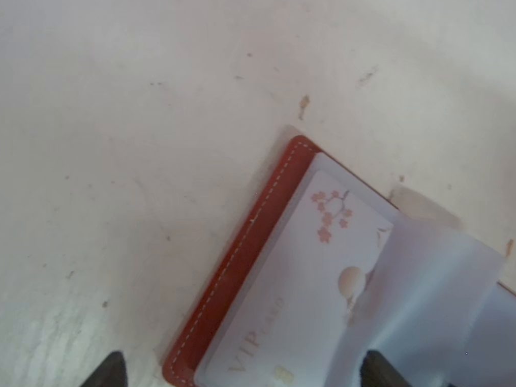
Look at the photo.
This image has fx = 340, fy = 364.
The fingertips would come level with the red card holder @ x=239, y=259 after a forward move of 5.0 cm.
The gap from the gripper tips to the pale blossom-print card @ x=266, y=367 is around 5.1 cm.
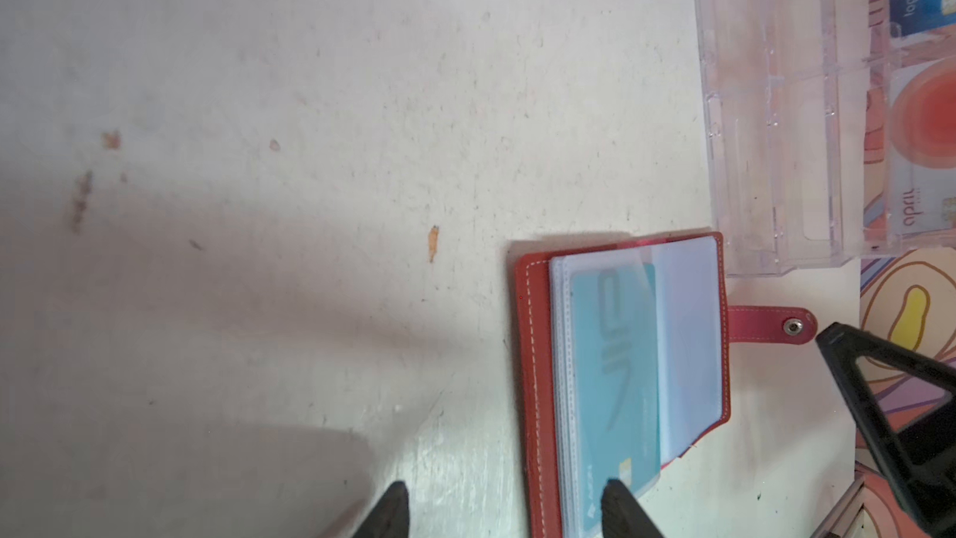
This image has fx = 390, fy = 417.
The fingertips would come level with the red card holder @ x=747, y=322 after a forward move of 13.3 cm.
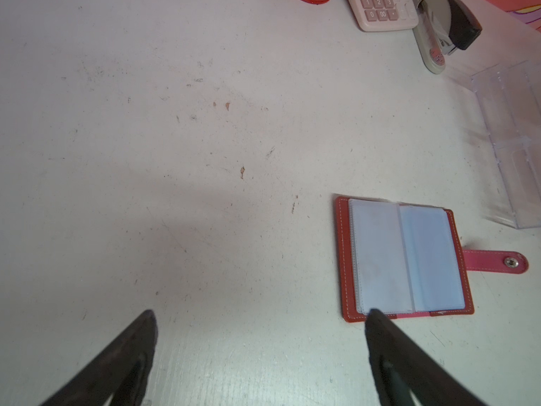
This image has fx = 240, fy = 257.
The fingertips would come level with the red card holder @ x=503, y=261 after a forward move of 12.8 cm.
